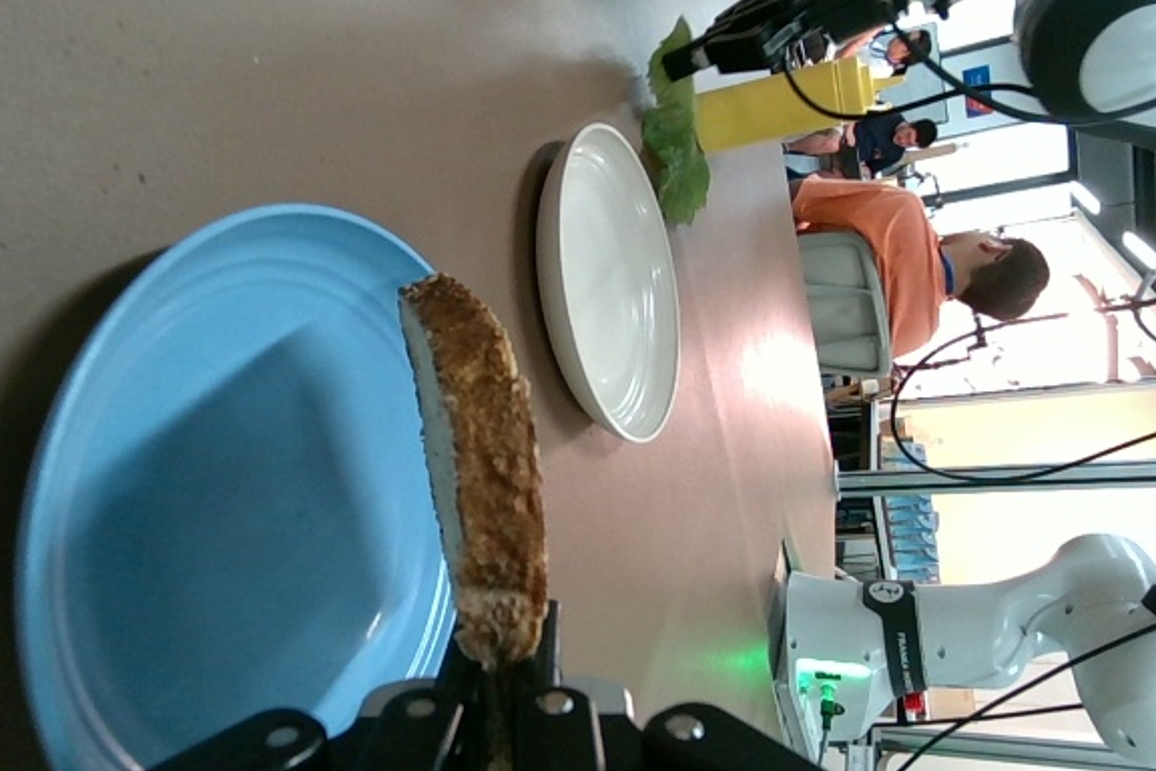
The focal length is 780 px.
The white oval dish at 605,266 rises 2.4 cm from the table.
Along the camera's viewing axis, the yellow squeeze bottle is 63.0 cm out.
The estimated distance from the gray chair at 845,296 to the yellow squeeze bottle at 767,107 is 162.1 cm.
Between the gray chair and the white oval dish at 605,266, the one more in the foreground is the white oval dish.
